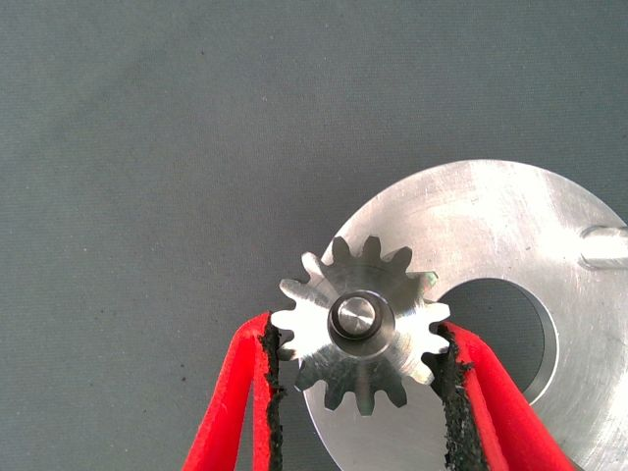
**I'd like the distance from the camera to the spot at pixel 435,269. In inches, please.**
5.3 inches

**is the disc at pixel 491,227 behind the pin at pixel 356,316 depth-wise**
yes

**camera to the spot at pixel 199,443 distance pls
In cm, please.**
6.4 centimeters

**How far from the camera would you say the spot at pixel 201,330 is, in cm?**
14.0 centimeters

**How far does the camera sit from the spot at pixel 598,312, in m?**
0.135 meters

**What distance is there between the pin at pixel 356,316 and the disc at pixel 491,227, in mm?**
75 millimeters

